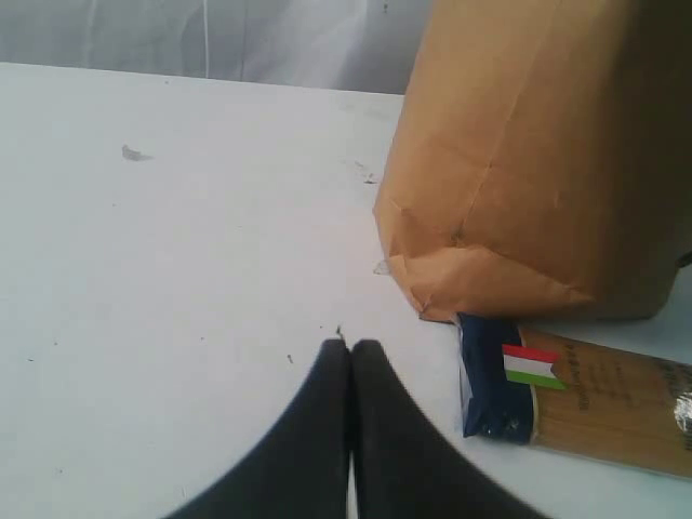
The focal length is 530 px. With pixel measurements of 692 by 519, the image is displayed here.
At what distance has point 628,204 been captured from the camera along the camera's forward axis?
29.4cm

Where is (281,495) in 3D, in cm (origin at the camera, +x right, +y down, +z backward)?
(-0.7, 3.1, -6.3)

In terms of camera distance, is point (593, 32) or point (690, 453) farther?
point (690, 453)

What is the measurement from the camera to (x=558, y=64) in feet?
0.868

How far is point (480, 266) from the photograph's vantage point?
361mm

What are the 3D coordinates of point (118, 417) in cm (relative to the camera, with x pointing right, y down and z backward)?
(-11.6, 9.4, -27.6)

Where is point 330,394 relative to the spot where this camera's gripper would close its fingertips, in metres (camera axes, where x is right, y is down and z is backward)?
(-0.004, -0.005, 0.029)

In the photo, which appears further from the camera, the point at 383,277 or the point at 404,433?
the point at 383,277

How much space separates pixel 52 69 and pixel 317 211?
14.94 inches

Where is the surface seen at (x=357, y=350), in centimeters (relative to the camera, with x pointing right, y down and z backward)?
(0.3, 2.4, -10.9)

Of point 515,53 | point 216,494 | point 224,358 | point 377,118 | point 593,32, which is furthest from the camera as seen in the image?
point 377,118

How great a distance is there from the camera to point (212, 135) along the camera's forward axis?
561 mm

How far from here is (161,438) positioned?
27.2 cm

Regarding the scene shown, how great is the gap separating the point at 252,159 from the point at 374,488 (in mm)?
489

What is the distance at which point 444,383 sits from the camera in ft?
1.103

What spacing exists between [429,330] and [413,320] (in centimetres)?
1.3

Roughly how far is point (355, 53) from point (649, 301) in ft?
1.858

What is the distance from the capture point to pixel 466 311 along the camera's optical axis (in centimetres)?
37.5

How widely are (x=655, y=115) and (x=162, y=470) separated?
0.962ft

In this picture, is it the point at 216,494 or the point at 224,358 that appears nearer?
the point at 216,494

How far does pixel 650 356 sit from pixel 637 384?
0.143 feet

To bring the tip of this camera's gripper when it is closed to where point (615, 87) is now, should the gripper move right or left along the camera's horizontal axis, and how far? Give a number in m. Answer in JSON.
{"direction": "right", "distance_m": 0.126}

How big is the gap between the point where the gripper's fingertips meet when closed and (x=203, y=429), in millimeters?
190

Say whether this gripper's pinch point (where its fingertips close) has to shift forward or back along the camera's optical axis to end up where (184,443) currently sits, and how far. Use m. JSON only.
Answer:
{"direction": "forward", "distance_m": 0.151}

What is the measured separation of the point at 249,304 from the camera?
1.189ft

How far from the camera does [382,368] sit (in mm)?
101

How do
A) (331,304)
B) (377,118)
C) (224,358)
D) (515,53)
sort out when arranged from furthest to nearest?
(377,118), (331,304), (224,358), (515,53)
